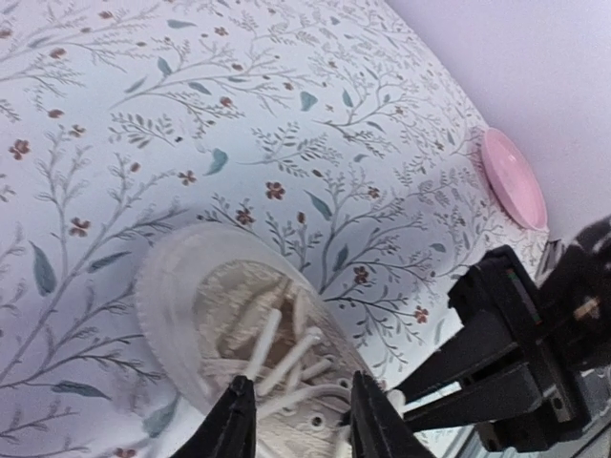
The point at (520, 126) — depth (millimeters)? 551
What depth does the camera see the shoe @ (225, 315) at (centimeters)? 14.9
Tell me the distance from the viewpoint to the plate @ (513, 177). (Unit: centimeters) 50.1
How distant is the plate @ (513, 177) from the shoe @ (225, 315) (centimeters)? 56.0
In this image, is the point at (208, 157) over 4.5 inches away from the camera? Yes.
